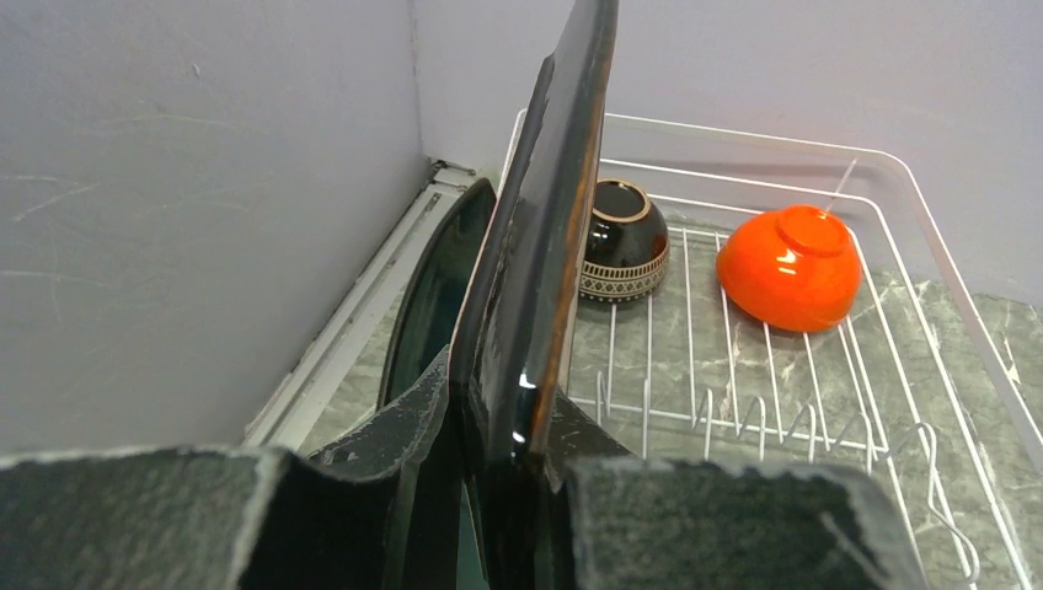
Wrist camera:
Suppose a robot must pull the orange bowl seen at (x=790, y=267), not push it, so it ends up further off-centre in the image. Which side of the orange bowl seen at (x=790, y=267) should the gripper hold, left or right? right
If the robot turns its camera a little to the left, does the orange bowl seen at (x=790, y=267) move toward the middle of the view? no
